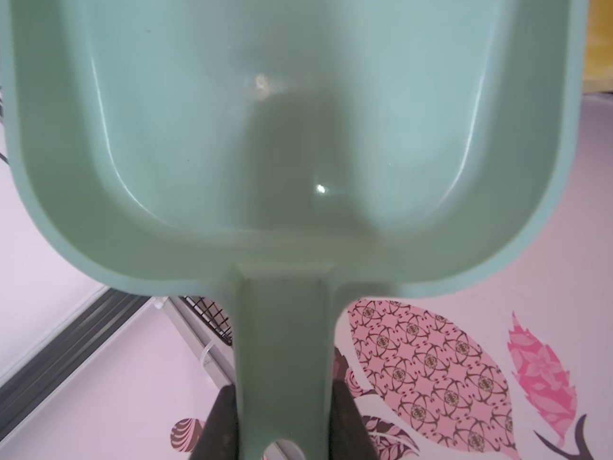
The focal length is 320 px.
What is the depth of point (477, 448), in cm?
22.8
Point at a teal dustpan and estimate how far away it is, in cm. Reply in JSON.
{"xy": [286, 98], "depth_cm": 10.9}
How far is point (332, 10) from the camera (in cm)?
10.2
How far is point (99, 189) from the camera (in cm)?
10.3
